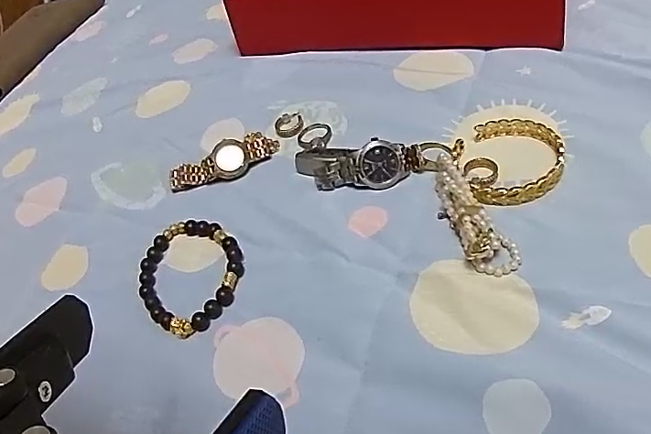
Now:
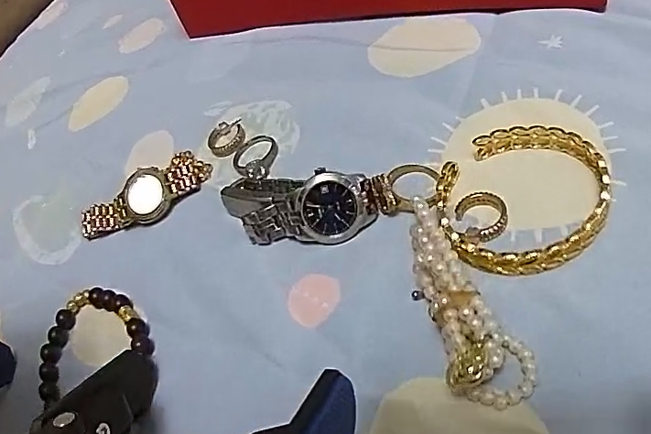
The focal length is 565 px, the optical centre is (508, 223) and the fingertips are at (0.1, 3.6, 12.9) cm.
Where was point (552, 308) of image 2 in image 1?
[528, 222]
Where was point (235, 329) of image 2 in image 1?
[312, 241]
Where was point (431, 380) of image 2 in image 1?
[452, 261]
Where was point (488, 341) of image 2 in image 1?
[491, 234]
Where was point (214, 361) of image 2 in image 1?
[296, 262]
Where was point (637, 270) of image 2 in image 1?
[582, 203]
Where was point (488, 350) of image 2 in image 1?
[491, 238]
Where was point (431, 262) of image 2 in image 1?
[453, 189]
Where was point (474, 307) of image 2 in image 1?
[481, 215]
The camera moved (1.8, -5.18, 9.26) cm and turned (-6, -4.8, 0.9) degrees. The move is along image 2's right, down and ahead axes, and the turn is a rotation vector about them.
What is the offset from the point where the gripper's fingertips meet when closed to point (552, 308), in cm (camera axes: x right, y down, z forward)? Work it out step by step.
In image 1: (528, 222)
Lens distortion: small
Without the rotation = (528, 222) rotated by (6, 4.8, -0.9) degrees = (575, 162)
Disparity in y = 162 - 308 = -146 px
Pixels from centre = 162 - 223 = -61 px
Depth = (focal length * move down - pixels from centre * move ahead) / disparity = (565 * (-5.18) - (-61) * 9.26) / (-146) = (-2926.7 - (-564.86)) / (-146) = -2361.84 / (-146) = 16.2 cm
Right of the camera = (x - centre x) * depth / focal length = (552 - 508) * 16.2 / 565 = 1.3 cm
Down from the camera = (y - centre y) * depth / focal length = (308 - 223) * 16.2 / 565 = 2.4 cm
Offset = (right, down, depth) - fingertips = (1.3, 2.4, 16.2) - (0.1, 3.6, 12.9) = (1.2, -1.2, 3.3) cm
Between the fingers? no
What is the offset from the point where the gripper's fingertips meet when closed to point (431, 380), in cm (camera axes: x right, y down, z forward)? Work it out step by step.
In image 1: (452, 261)
Lens distortion: small
Without the rotation = (452, 261) rotated by (6, 4.8, -0.9) degrees = (500, 202)
Disparity in y = 202 - 380 = -178 px
Pixels from centre = 202 - 223 = -21 px
Depth = (focal length * move down - pixels from centre * move ahead) / disparity = (565 * (-5.18) - (-21) * 9.26) / (-178) = (-2926.7 - (-194.46)) / (-178) = -2732.24 / (-178) = 15.3 cm
Right of the camera ~ -2.2 cm
Down from the camera ~ 4.4 cm
Offset = (right, down, depth) - fingertips = (-2.2, 4.4, 15.3) - (0.1, 3.6, 12.9) = (-2.3, 0.8, 2.4) cm
Between the fingers? no
